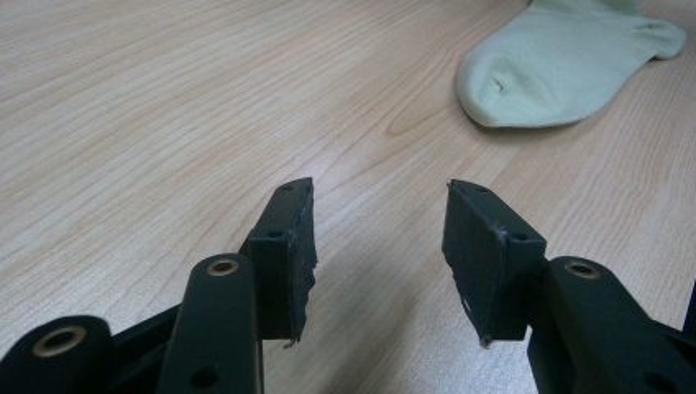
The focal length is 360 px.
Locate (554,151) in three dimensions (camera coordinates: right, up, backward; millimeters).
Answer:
(95, 21, -164)

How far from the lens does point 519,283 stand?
0.237 ft

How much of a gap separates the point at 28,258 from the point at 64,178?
0.031 m

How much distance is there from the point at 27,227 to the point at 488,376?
0.501 feet

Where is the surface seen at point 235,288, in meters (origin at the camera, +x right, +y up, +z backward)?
(-0.020, -0.016, -0.063)

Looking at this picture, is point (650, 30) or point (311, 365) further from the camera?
point (650, 30)

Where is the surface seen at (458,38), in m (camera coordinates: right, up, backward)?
(0.065, 0.094, -0.210)

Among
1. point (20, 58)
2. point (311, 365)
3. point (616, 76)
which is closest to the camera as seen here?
point (311, 365)

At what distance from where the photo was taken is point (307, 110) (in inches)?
6.32

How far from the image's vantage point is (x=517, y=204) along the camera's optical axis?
0.472 ft

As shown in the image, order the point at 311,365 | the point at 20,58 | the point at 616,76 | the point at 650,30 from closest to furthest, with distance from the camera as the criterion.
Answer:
the point at 311,365, the point at 20,58, the point at 616,76, the point at 650,30

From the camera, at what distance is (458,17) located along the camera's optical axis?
0.225m

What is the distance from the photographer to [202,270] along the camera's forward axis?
0.068m

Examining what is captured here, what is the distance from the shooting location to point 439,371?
10.4cm

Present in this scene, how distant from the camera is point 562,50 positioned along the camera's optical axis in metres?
0.205

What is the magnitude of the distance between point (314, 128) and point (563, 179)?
0.364 ft

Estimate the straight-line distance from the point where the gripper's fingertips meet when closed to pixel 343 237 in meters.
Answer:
0.018

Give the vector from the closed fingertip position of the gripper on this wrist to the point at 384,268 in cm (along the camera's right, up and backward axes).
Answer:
(0.3, -1.7, -0.8)

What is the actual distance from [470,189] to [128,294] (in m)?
0.104

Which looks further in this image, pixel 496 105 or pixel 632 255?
pixel 496 105

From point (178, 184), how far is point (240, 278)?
0.264ft

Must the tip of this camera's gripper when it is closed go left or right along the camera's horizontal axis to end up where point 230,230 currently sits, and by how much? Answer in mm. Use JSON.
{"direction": "left", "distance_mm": 50}

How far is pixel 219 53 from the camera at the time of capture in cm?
17.7

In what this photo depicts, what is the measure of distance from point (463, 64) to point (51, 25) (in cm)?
20.8

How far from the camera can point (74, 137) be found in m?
0.138

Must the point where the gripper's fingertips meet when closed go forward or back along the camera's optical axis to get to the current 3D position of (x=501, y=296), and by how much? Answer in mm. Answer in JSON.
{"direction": "back", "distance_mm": 40}

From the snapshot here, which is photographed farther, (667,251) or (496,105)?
(496,105)
